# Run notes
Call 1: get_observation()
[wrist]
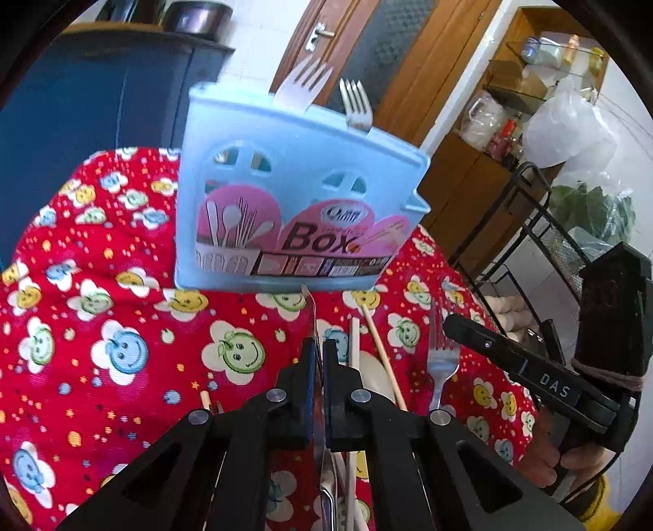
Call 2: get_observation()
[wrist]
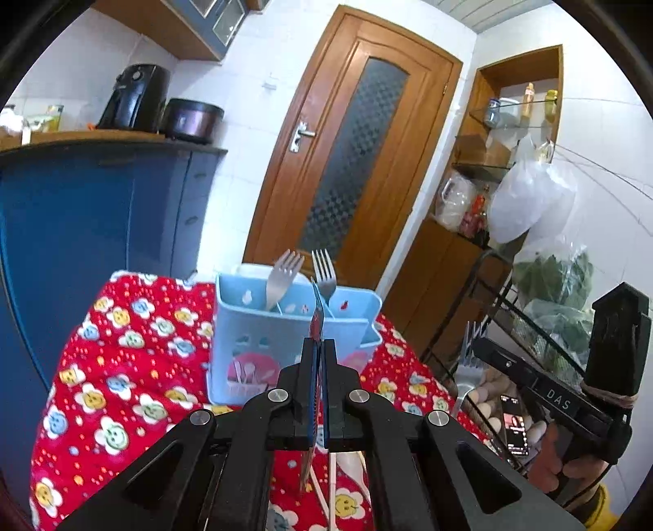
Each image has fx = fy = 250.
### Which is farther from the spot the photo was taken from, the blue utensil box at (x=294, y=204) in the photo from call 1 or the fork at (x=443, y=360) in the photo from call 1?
The fork.

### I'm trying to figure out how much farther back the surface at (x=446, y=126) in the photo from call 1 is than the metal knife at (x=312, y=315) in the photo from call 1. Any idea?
875 mm.

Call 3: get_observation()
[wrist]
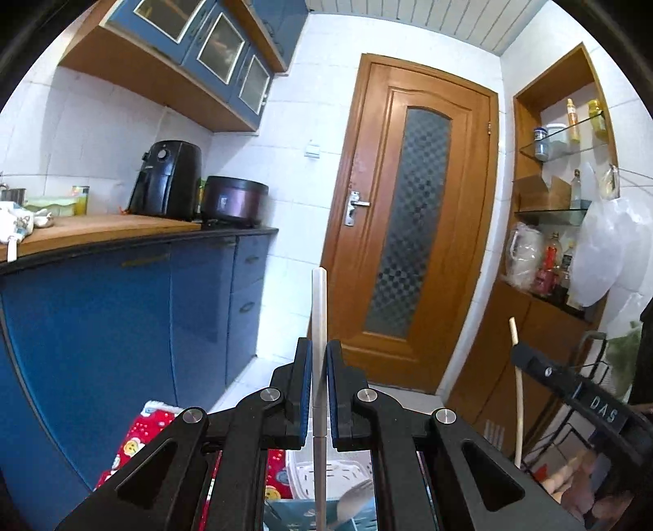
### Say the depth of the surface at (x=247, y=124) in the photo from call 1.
99 mm.

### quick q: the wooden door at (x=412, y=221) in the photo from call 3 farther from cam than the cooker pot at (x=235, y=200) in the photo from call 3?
Yes.

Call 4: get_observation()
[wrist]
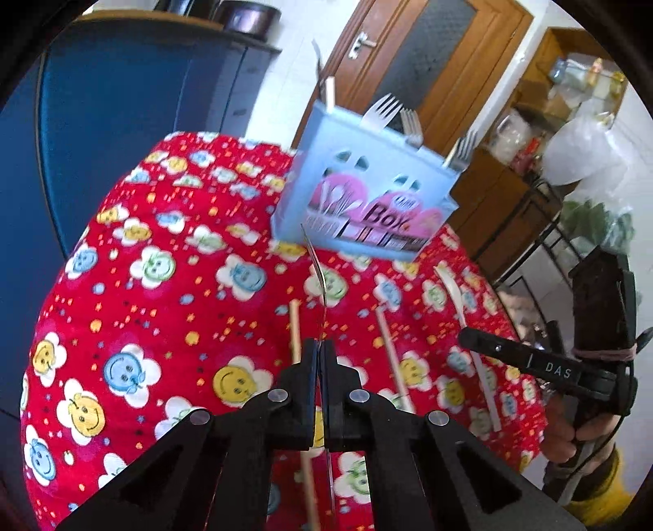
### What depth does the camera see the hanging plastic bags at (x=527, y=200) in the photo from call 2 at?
522 mm.

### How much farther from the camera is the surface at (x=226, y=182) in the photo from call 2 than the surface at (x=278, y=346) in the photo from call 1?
1125 mm.

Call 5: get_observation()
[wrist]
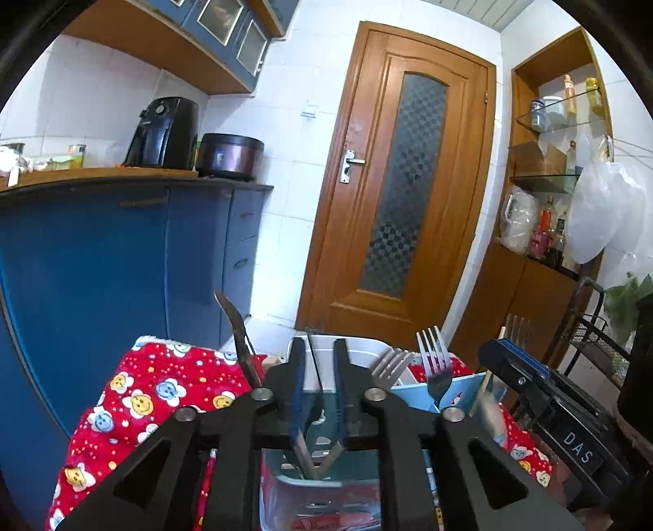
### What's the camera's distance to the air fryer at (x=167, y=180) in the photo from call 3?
666 mm.

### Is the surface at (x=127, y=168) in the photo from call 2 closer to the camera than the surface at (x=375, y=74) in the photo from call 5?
Yes.

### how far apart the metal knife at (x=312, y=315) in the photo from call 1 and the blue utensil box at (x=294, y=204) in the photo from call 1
85 mm.

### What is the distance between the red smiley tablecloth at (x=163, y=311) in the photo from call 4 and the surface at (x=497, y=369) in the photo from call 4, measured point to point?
356 mm.

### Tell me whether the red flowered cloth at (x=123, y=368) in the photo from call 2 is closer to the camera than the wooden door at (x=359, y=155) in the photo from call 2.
Yes.

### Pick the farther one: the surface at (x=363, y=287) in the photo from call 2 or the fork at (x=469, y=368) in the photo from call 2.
The surface at (x=363, y=287) in the photo from call 2.

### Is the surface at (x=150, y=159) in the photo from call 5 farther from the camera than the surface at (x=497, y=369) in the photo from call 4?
Yes.

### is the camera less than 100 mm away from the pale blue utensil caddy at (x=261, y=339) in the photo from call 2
No.

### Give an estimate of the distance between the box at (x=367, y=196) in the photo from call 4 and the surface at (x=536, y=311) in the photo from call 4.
642 mm.

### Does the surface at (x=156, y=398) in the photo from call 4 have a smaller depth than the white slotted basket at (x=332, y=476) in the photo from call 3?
Yes.

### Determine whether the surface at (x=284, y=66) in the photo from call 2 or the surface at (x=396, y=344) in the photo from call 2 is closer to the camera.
The surface at (x=396, y=344) in the photo from call 2.

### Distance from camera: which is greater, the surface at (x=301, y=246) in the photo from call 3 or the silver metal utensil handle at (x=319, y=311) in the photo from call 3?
The surface at (x=301, y=246) in the photo from call 3.

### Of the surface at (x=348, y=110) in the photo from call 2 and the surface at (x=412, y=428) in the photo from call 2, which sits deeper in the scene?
The surface at (x=348, y=110) in the photo from call 2.

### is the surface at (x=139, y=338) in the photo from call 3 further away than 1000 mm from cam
No.

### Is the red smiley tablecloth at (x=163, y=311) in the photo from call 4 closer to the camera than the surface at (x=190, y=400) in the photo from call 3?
Yes.

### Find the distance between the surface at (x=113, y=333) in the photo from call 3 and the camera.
393 mm.

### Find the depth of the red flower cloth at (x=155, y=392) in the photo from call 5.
230 mm.

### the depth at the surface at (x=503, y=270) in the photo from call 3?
1010 mm.

